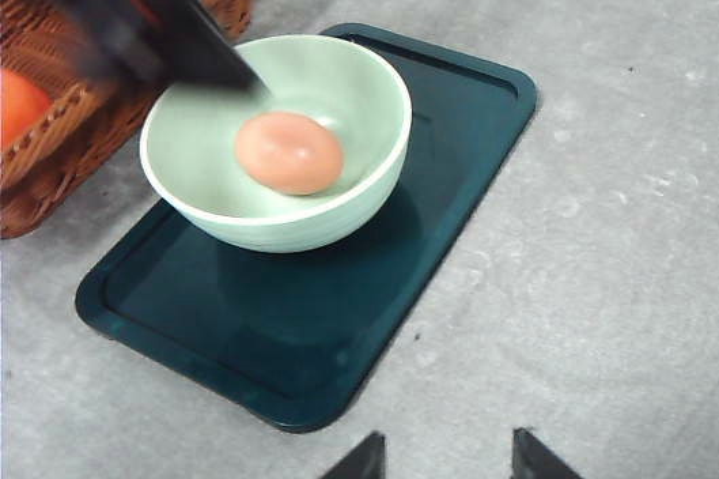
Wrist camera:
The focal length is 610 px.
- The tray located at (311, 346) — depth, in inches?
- 12.0in.
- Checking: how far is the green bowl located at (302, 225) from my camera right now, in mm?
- 280mm.
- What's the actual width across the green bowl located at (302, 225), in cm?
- 12.8cm.
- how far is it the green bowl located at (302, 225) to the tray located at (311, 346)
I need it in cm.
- 6.3cm.
